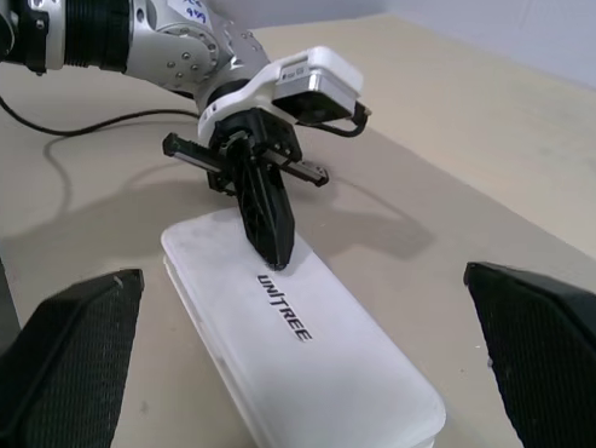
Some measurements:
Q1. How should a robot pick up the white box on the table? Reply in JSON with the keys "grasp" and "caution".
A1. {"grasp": "Grip it across its two long sides, near the middle", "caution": "Move the other robot arm clear of the box before lifting"}

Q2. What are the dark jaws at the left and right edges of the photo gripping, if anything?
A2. Nothing, they are apart

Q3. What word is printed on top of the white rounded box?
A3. UNITREE

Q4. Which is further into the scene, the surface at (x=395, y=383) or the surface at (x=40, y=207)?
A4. the surface at (x=40, y=207)

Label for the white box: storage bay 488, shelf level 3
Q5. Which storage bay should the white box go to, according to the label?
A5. Bay 488

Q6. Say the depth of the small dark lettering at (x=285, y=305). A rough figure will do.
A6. 27 cm

